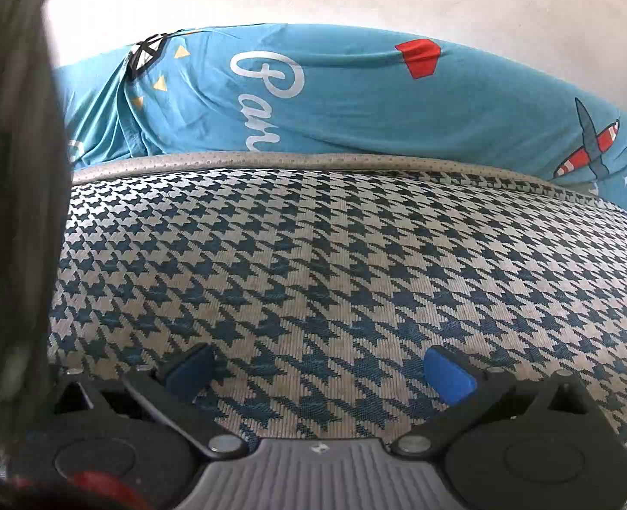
1. Does the houndstooth bed seen at [316, 255] lie beyond 0.4 meters of the camera?
Nope.
2. For this image, determine the depth of point [407, 20]. [m]
About 0.324 meters.
3. Along the viewing direction, how far away is point [317, 31]? [m]
About 0.286 meters.
4. Relative to the camera, is point [368, 56] farther off than point [310, 12]?
Nope.
5. Find the distance between the houndstooth bed seen at [316, 255] and point [413, 99]. [m]
About 0.212 meters.
6. I'm trying to tell which is farther from the camera, point [413, 99] or point [291, 261].
Point [413, 99].
7. Depth to point [369, 177], please. [m]
About 0.300 meters.
